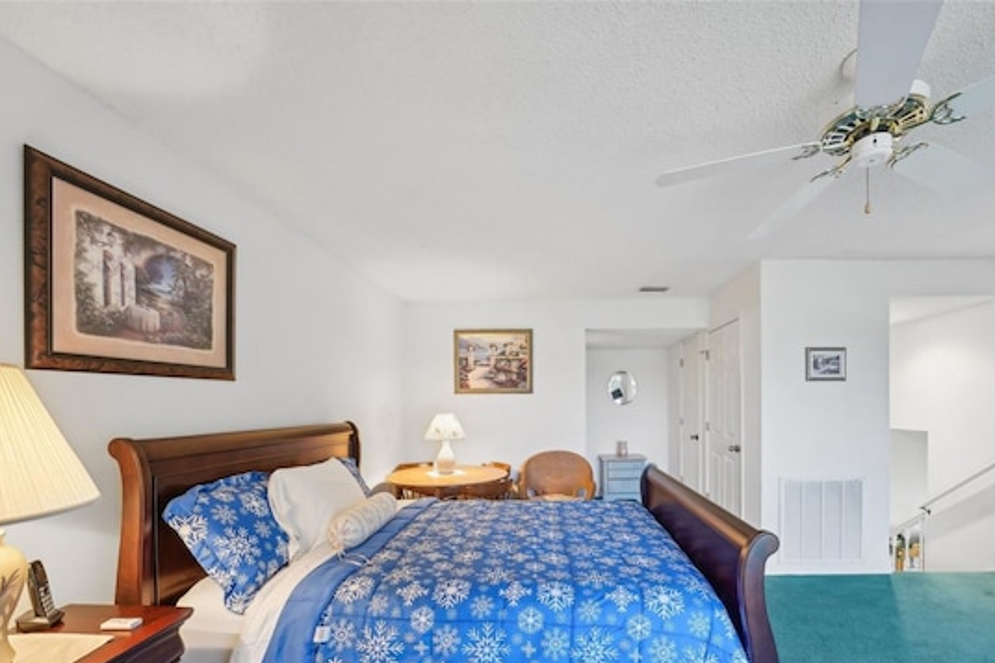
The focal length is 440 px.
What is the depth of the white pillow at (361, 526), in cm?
192.4
